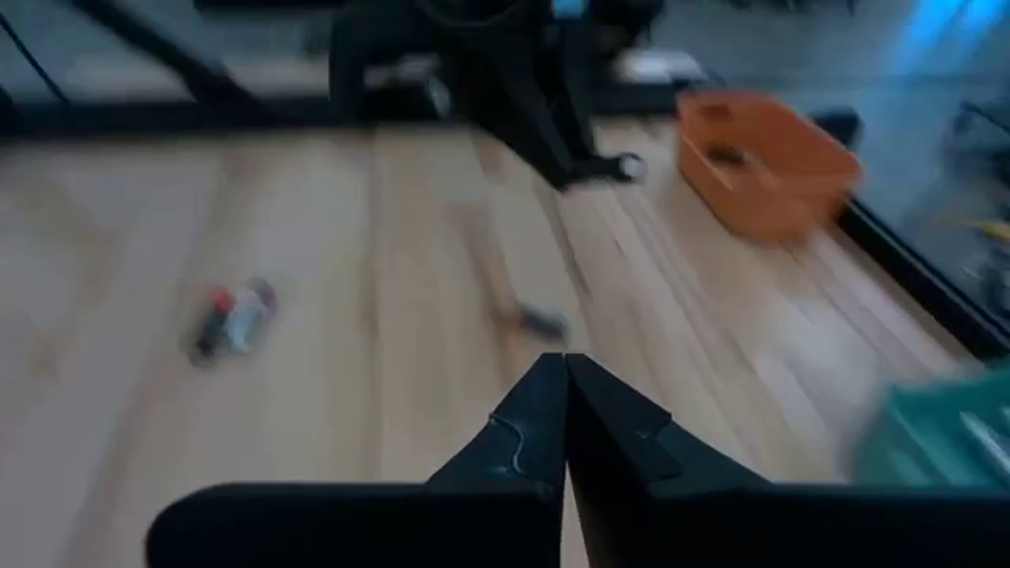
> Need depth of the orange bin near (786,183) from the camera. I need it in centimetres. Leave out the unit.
37.5
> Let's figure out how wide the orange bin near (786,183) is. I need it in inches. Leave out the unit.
6.2
